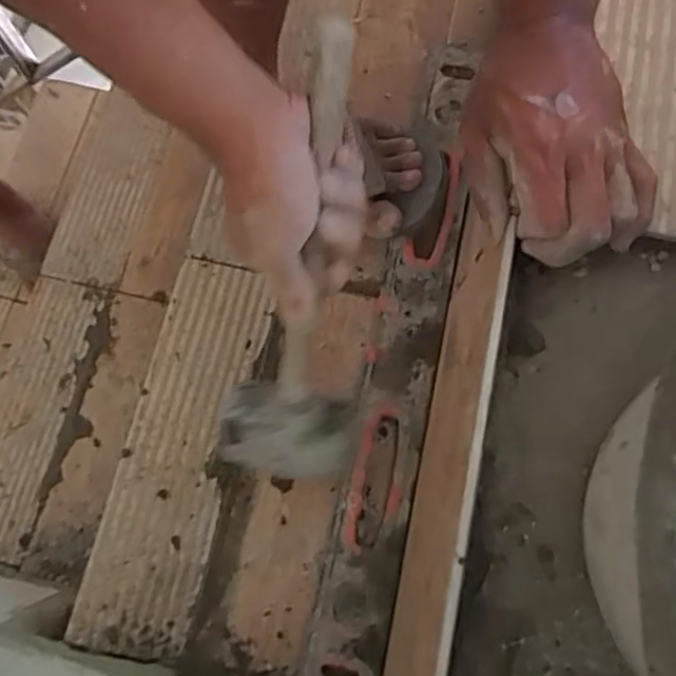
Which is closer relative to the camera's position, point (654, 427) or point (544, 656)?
point (654, 427)

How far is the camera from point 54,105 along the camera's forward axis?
113.6 centimetres

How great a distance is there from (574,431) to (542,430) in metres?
0.018

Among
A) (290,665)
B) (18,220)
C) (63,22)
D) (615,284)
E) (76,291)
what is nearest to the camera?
(63,22)

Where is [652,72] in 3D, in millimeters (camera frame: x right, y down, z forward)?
(195, -165, 394)

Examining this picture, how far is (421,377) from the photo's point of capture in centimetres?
54.6

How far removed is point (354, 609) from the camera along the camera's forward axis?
51.0 centimetres

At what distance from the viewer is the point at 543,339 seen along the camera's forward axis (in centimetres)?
39.8

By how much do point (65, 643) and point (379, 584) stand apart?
0.247 m

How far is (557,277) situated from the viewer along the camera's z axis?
40.7cm

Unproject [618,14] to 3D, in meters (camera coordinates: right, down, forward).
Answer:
(0.179, -0.207, 0.404)

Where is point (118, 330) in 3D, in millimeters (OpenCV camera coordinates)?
(-274, -10, 814)

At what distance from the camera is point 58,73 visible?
1.130 metres

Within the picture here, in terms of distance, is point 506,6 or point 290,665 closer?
point 506,6

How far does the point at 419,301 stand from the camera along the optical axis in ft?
1.846

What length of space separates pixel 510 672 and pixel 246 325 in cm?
34.9

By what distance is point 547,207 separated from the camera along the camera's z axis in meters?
0.338

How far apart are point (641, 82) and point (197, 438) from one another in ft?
1.406

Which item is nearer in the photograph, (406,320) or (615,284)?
(615,284)

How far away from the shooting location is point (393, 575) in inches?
20.15

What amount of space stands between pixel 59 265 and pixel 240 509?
1.502 ft

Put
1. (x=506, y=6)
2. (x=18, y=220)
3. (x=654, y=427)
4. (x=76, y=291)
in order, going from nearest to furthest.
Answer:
(x=654, y=427)
(x=506, y=6)
(x=76, y=291)
(x=18, y=220)

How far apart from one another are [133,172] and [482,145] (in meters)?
0.621
